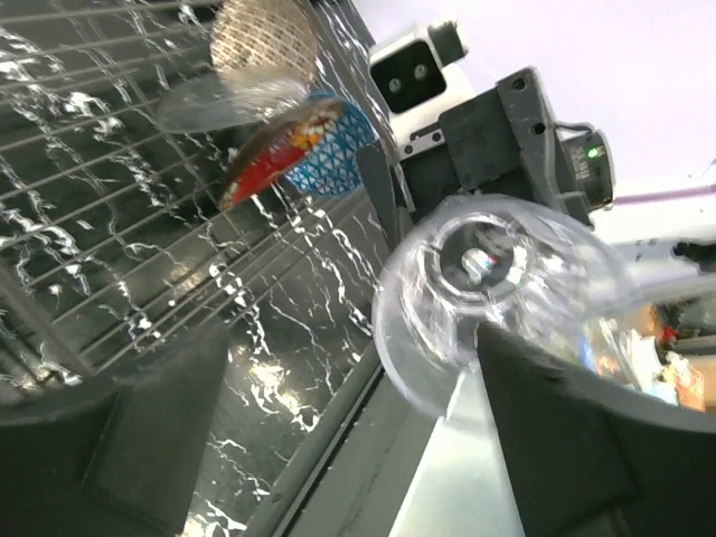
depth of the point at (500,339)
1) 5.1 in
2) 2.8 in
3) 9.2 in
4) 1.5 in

1) 5.1 in

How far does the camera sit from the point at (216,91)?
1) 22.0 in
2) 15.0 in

2) 15.0 in

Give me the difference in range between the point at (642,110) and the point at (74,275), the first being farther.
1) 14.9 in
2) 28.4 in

1) 14.9 in

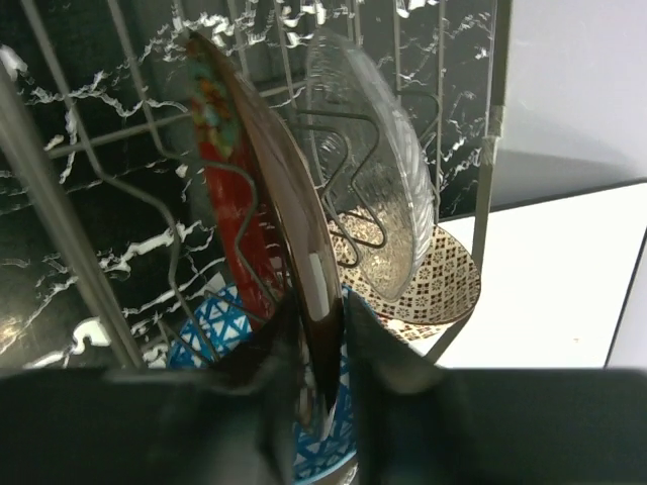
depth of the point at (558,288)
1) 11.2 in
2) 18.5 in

2) 18.5 in

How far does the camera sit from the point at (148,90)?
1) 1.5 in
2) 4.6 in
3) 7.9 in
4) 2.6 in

3) 7.9 in

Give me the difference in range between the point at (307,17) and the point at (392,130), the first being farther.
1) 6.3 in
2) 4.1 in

2) 4.1 in

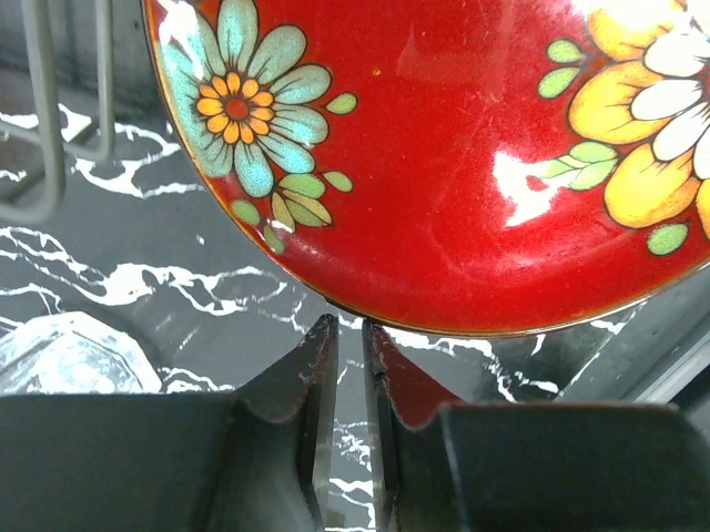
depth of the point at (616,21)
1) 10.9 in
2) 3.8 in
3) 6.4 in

2) 3.8 in

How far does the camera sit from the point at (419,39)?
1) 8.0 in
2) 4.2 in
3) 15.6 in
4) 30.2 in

2) 4.2 in

